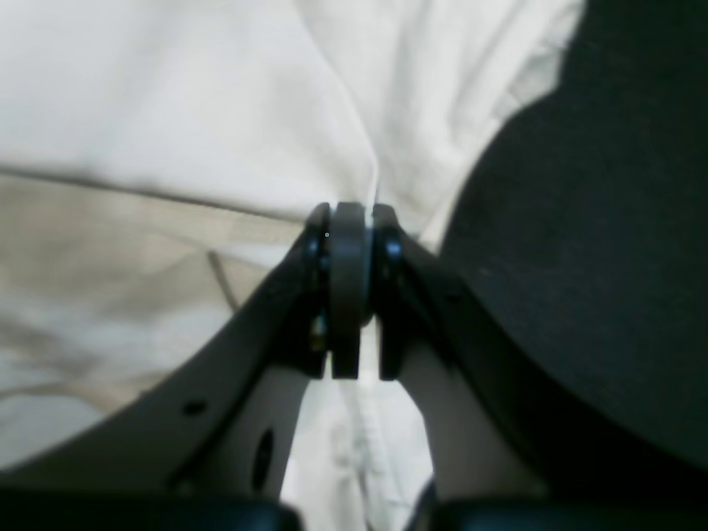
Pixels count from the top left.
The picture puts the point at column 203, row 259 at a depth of 13.9 cm.
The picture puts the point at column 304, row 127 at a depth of 12.8 cm.
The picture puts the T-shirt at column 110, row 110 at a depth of 13.0 cm.
